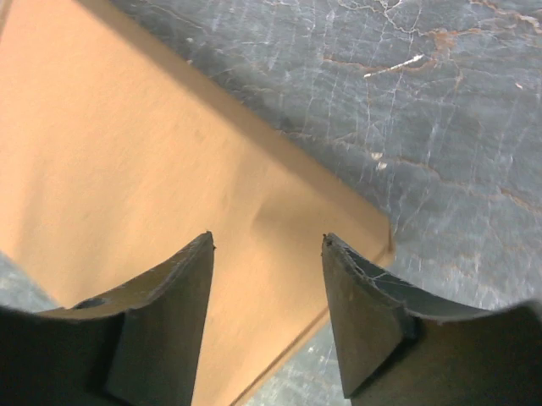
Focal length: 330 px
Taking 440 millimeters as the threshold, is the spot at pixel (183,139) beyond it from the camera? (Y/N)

N

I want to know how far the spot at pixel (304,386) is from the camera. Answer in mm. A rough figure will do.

The spot at pixel (304,386) has a depth from the camera of 264 millimeters.

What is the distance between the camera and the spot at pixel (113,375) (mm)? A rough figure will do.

The camera is separated from the spot at pixel (113,375) by 60 millimeters.

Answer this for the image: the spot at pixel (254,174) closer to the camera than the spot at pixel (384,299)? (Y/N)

N

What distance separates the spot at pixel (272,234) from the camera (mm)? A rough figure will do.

The spot at pixel (272,234) is at a depth of 176 millimeters.

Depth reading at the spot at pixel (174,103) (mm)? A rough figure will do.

Looking through the camera, the spot at pixel (174,103) is about 176 millimeters away.

